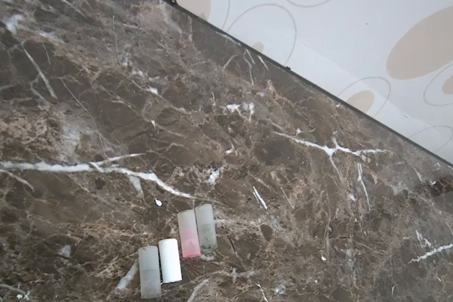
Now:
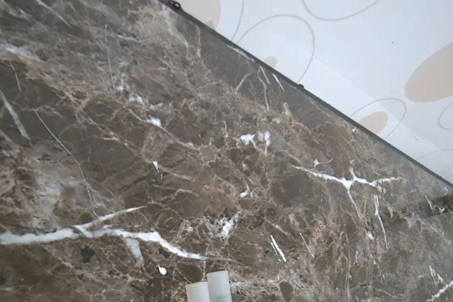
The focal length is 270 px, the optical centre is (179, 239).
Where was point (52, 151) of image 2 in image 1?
[73, 107]
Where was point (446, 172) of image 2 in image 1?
[441, 150]
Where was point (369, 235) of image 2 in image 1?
[350, 196]
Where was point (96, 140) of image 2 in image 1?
[106, 102]
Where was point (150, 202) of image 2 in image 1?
[148, 150]
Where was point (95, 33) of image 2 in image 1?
[105, 22]
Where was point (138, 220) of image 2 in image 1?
[139, 163]
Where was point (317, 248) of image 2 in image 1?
[297, 201]
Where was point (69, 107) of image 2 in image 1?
[86, 77]
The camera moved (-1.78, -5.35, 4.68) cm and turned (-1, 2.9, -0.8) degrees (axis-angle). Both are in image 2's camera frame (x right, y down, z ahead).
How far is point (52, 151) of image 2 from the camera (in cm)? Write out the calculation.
In image 1: (73, 107)
Lens distortion: small, but non-square pixels can throw off triangulation
Depth by eye ≈ 16.1 cm
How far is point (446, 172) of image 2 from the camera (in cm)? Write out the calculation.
In image 1: (441, 150)
Lens distortion: small
Corrected for the turn = (441, 150) rotated by (1, -2.9, 0.8) degrees = (418, 152)
Disparity in x = 418 - 446 = -28 px
Pixels from centre = 418 - 179 = 239 px
Depth = (focal length × move right - pixels from centre × move ahead) / disparity = (270 × (-1.78) - 239 × 4.68) / (-28) = (-480.6 - 1118.52) / (-28) = -1599.12 / (-28) = 57.1 cm
